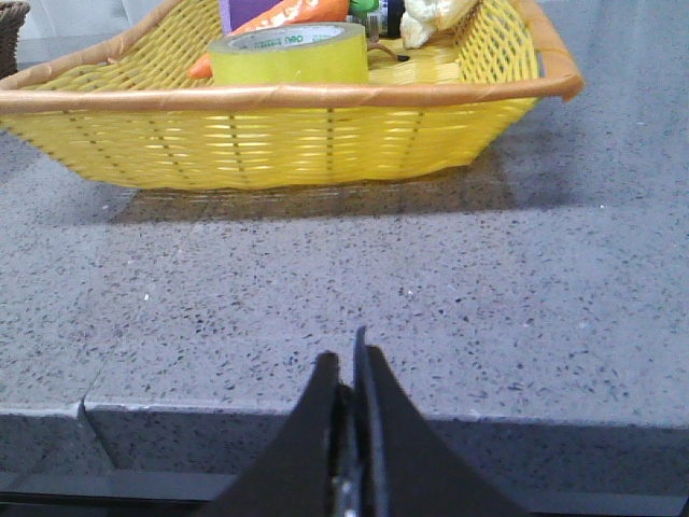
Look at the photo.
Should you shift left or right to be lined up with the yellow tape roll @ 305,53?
left
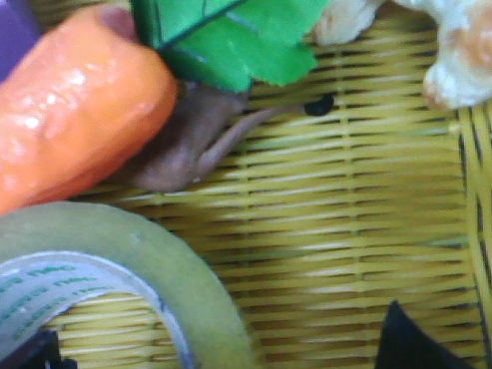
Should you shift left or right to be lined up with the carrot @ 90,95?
left
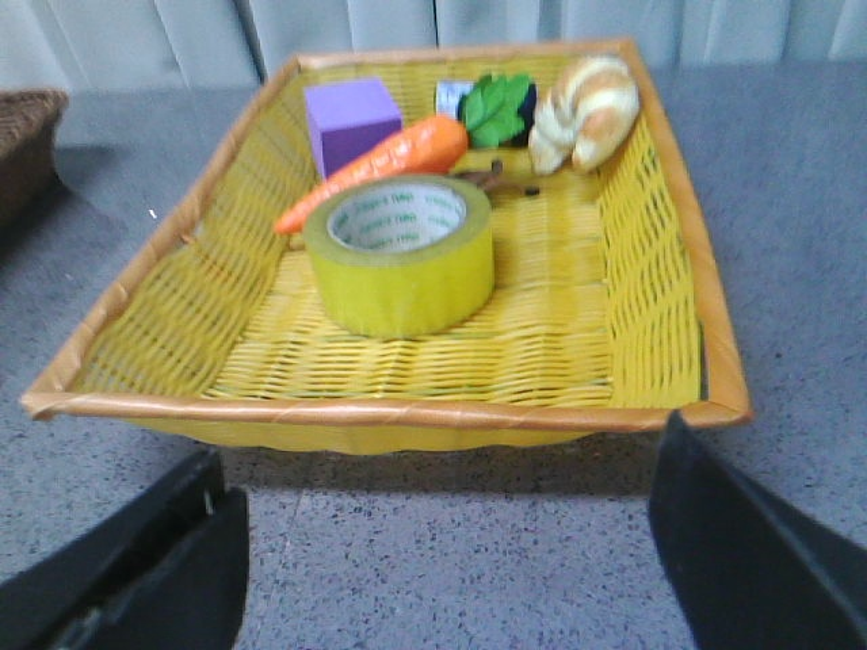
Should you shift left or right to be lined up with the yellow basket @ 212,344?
left
